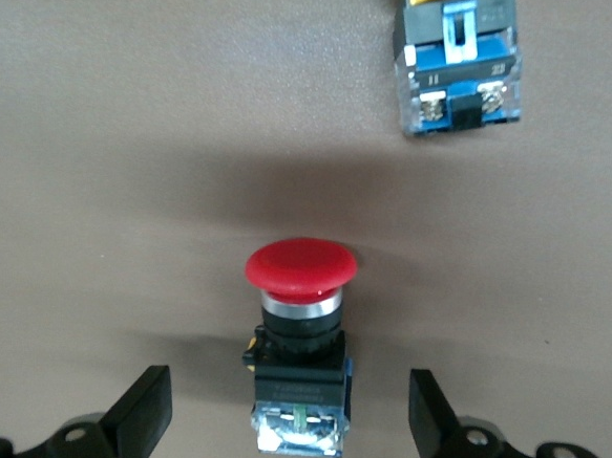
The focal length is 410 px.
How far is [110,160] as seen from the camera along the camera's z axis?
0.529 feet

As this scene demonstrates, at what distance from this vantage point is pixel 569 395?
16.3cm

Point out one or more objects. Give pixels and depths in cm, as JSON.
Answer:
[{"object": "red button", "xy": [297, 328], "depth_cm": 13.7}]

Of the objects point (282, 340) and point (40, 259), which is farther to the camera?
point (40, 259)

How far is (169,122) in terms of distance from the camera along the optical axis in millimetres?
154

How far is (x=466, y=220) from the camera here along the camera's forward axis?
15.0 centimetres

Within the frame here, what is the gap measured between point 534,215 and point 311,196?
83 mm

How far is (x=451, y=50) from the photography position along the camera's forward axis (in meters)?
0.106

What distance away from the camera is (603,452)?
0.167 metres

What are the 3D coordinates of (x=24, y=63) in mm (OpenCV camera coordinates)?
(-106, -62, 155)

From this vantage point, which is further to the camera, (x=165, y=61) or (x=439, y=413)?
(x=165, y=61)

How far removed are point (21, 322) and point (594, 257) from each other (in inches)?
9.50

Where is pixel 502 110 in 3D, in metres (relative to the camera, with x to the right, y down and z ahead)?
(0.055, -0.033, 0.110)

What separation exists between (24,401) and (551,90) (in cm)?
26.1

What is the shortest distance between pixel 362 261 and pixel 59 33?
0.463ft

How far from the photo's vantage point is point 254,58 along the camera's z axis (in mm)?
145

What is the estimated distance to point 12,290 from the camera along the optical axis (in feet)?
0.596

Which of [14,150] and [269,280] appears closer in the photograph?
[269,280]
